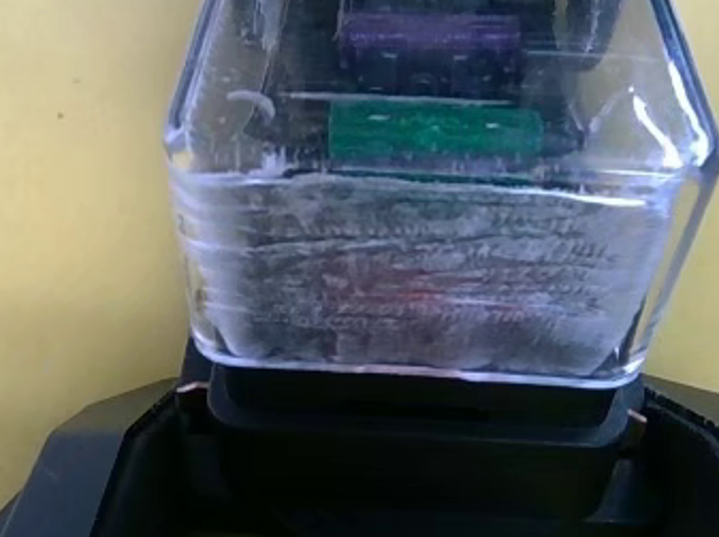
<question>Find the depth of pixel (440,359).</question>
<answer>Close to 7.6 cm.</answer>
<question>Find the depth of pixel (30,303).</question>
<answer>Close to 11.0 cm.</answer>
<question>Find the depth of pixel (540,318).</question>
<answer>Close to 7.5 cm.</answer>
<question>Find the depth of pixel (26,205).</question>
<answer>Close to 12.2 cm.</answer>
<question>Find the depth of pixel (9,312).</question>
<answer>Close to 10.9 cm.</answer>
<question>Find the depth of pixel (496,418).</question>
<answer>Close to 7.6 cm.</answer>
